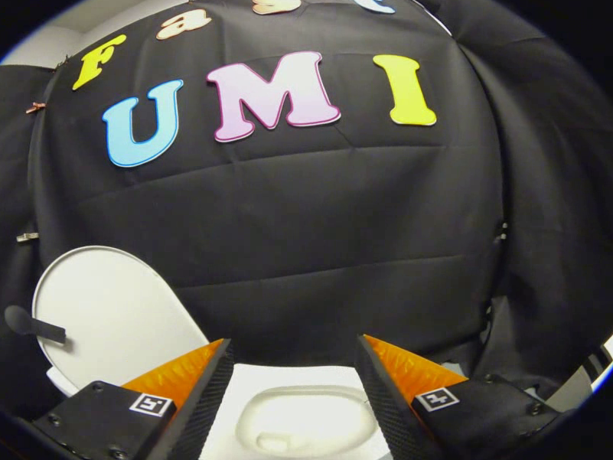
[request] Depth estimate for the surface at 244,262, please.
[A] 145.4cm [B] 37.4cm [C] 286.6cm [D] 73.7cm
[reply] [D]
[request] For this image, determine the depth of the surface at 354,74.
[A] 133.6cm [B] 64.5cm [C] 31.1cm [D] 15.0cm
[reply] [B]
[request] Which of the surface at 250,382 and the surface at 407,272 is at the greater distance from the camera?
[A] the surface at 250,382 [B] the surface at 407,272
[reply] [B]
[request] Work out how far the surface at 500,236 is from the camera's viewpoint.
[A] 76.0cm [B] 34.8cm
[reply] [A]
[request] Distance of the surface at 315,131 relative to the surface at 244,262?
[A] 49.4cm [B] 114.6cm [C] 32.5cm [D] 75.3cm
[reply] [A]
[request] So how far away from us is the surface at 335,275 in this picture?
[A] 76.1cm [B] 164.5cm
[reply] [A]
